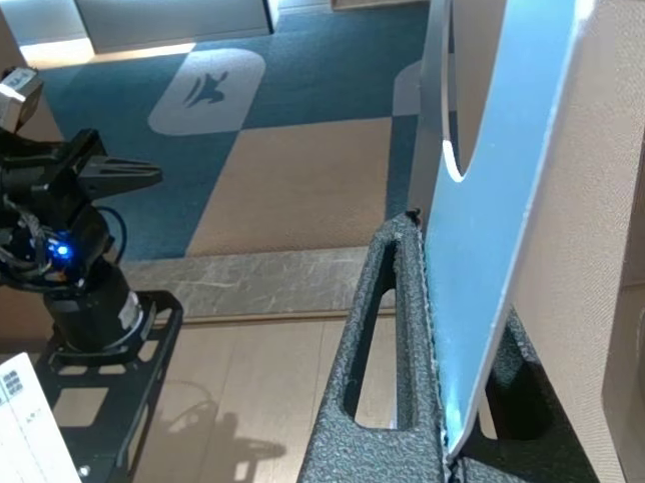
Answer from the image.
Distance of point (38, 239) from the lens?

approximately 61.4cm

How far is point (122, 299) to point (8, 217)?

approximately 14.9cm

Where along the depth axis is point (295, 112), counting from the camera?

approximately 245.3cm

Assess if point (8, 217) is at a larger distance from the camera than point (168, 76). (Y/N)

N

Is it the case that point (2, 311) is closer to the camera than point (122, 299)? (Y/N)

N

